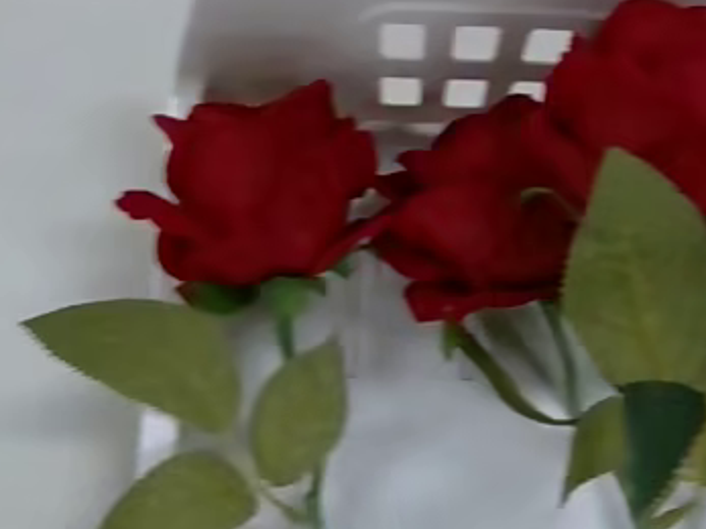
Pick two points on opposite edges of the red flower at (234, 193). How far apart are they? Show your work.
Real size ≈ 7.9 cm
Edge pixels: (129, 214), (375, 167)
Size in pixels = √((375 - 129)² + (214 - 167)²) = 250 px
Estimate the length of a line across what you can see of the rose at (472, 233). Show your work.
Real size ≈ 6.1 cm
Edge pixels: (444, 131), (493, 305)
Size in pixels = √((493 - 444)² + (305 - 131)²) = 181 px
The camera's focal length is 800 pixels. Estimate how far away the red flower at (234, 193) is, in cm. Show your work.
Distance from the camera = focal length × real size / size in pixels = 800 × 7.9 / 250 = 25.3 cm
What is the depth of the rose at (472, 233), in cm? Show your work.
Distance from the camera = focal length × real size / size in pixels = 800 × 6.1 / 181 = 27.0 cm
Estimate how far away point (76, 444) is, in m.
0.312
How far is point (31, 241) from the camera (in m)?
0.327
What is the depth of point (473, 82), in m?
0.293
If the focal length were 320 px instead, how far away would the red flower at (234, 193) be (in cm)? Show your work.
Distance from the camera = focal length × real size / size in pixels = 320 × 7.9 / 250 = 10.1 cm
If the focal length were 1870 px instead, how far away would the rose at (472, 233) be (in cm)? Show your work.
Distance from the camera = focal length × real size / size in pixels = 1870 × 6.1 / 181 = 63.0 cm
